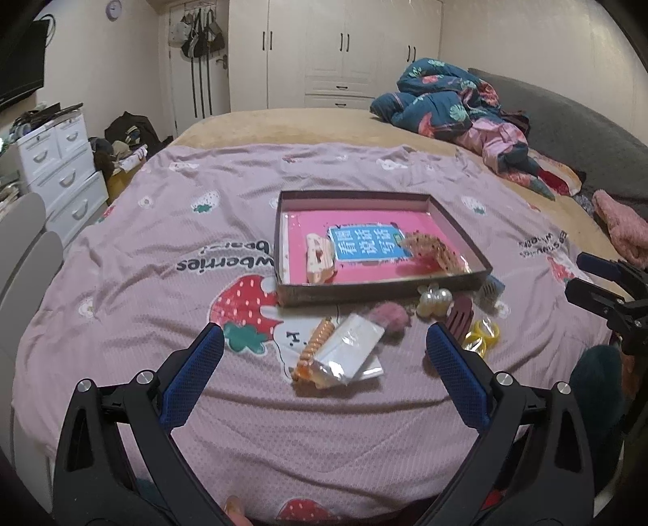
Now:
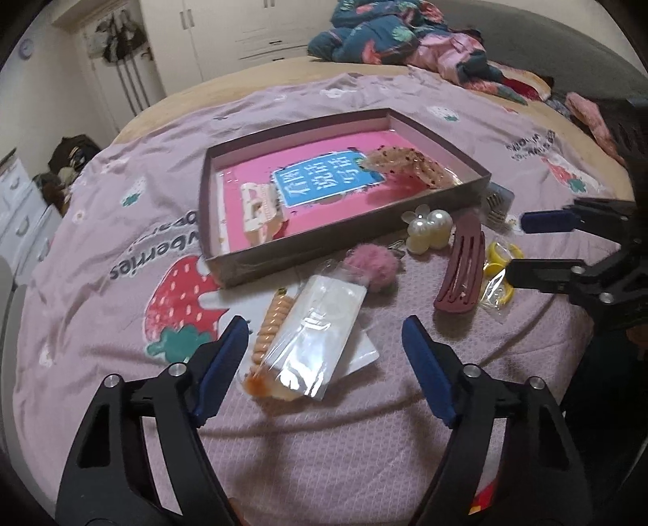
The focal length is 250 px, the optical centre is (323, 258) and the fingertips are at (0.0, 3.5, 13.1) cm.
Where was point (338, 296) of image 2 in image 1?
[367, 330]
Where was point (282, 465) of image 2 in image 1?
[300, 432]
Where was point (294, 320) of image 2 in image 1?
[336, 337]
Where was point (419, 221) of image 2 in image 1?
[429, 294]
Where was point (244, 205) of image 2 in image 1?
[310, 251]
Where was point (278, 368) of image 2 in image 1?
[322, 364]
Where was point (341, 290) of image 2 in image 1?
[369, 326]
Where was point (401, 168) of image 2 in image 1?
[427, 252]
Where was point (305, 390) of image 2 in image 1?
[339, 378]
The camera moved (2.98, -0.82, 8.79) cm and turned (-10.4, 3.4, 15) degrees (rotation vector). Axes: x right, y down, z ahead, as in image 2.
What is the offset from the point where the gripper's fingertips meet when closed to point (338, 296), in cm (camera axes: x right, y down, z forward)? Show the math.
Match in image 1: (367, 330)
Lens distortion: too large to triangulate
Depth by eye ≈ 15.5 cm
Right of the camera = (x - centre x) · depth / focal length = (338 - 323) · 15.5 / 250 = 0.9 cm
Down from the camera = (y - centre y) · depth / focal length = (296 - 258) · 15.5 / 250 = 2.4 cm
Offset = (right, down, depth) - fingertips = (0.9, 2.4, 15.5) - (0.0, 3.5, 13.1) = (0.9, -1.1, 2.4) cm
Would the fingertips close on that exact spot? no
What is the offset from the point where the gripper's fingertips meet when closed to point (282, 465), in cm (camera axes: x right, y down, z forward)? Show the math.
Match in image 1: (300, 432)
Lens distortion: too large to triangulate
Depth by eye ≈ 11.2 cm
Right of the camera ≈ -2.5 cm
Down from the camera ≈ 12.7 cm
Offset = (right, down, depth) - fingertips = (-2.5, 12.7, 11.2) - (0.0, 3.5, 13.1) = (-2.5, 9.2, -1.9) cm
Would the fingertips close on that exact spot? no
